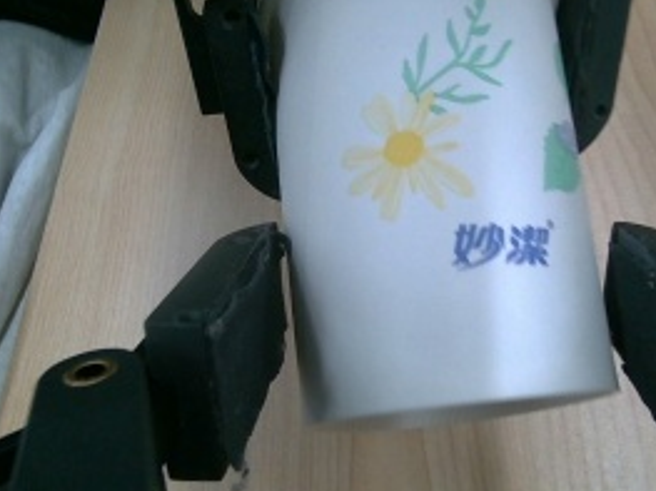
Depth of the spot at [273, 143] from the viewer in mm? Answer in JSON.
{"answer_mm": 108}
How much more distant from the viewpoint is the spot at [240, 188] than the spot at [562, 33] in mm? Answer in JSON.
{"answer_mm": 103}
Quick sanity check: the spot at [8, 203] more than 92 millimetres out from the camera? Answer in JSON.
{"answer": true}
